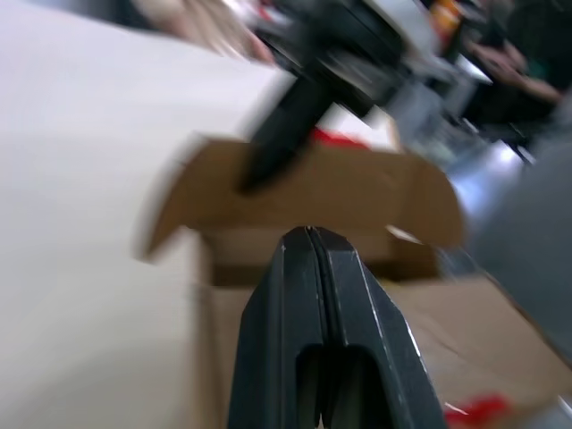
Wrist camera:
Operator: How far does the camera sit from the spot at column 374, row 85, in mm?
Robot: 155 mm or so.
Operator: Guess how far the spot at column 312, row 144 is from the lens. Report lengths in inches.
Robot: Estimated at 7 in.
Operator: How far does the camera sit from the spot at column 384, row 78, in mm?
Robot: About 152 mm.
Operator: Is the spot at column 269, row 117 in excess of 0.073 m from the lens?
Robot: Yes
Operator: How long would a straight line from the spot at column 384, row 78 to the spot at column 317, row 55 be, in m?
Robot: Looks like 0.03 m.
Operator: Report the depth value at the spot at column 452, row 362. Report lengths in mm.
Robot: Maybe 142 mm.
